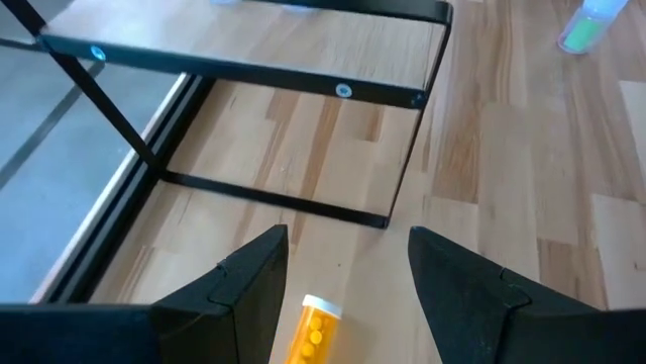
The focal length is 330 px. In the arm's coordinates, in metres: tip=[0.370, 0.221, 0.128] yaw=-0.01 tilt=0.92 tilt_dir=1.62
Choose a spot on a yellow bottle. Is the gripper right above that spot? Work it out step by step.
Yellow bottle: at (321, 313)
Spot straight below the gripper: (355, 318)
Offset right in the image ≈ -0.022 m
Offset up in the image ≈ 0.000 m
Image right, in the arm's axes = (cos(yaw), sin(yaw)) = (cos(-0.01), sin(-0.01)) = (1.000, -0.010)
Image up, in the arm's axes = (-sin(yaw), cos(yaw)) = (0.010, 1.000)
Move = offset right * image right + offset up * image up = -0.022 * (1.000, -0.010) + 0.000 * (0.010, 1.000) = (-0.022, 0.000) m
Target = tip + move = (0.370, 0.221) + (-0.022, 0.000) = (0.348, 0.221) m
Distance to move = sqrt((-0.022)^2 + 0.000^2) = 0.022 m
Lined up (within 0.02 m)? 0.022 >= 0.02, so no
